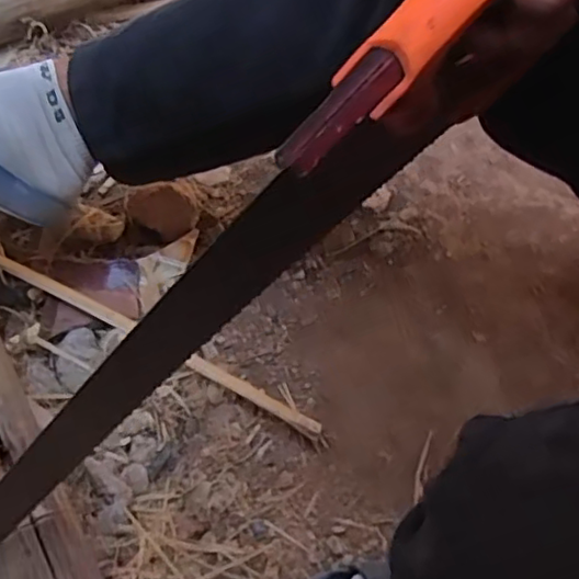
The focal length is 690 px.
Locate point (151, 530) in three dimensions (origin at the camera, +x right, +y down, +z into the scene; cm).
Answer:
(-11.0, 18.5, 56.2)

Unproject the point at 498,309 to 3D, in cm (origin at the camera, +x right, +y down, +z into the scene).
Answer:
(20.3, 1.6, 71.4)

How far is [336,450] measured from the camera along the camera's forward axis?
2.089 ft

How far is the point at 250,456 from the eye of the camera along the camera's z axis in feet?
2.025

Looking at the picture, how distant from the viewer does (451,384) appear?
2.225 feet

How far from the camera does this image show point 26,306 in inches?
25.31

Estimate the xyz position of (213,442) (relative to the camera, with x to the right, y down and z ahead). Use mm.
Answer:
(-68, 129, 615)

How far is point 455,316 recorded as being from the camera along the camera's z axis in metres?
0.706

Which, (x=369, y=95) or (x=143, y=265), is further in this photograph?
(x=143, y=265)

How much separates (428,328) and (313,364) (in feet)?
0.394

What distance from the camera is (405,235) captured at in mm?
742

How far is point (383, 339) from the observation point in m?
0.690

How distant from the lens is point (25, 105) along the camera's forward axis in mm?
512

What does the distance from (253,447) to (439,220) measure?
1.028ft

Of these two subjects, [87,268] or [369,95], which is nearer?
[369,95]

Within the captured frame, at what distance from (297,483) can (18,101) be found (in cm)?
39.1

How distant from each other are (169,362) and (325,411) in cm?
27.6

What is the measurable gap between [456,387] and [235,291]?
0.352 meters

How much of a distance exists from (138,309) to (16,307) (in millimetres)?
116

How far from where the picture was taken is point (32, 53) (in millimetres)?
821
